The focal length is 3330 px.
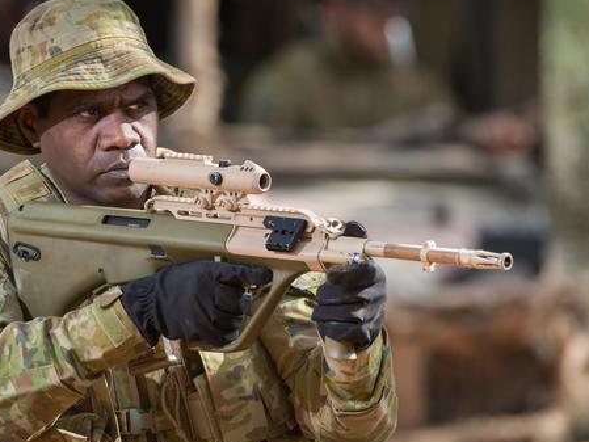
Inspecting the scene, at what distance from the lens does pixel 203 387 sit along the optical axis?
7.49 metres

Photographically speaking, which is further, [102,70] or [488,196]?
[488,196]

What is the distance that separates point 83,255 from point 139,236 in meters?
0.24

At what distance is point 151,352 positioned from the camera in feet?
23.9

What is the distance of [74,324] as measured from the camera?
6782 millimetres

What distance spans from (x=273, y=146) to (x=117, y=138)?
39.8 ft

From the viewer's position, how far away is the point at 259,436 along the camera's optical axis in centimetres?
757

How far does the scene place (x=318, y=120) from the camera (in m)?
19.8

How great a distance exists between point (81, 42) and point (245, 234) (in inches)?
29.8

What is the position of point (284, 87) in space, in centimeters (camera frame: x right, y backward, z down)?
(-6, -1958, -79)

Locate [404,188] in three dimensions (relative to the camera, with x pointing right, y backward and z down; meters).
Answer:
(0.66, -19.85, -0.20)

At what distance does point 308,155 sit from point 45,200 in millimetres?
11879

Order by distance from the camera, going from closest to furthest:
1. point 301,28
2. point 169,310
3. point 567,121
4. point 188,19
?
point 169,310
point 188,19
point 301,28
point 567,121

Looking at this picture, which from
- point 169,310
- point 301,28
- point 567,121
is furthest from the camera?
point 567,121

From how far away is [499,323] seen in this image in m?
17.9

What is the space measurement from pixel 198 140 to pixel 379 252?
481 inches

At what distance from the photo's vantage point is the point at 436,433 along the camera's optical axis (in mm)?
17945

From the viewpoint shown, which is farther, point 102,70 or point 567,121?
point 567,121

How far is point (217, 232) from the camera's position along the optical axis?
6808 mm

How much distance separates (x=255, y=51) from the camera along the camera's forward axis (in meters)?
22.6

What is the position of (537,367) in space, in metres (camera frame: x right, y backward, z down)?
(1.36, -18.71, 0.82)

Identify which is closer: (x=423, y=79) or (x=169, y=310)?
(x=169, y=310)

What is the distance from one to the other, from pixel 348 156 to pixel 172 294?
12992mm
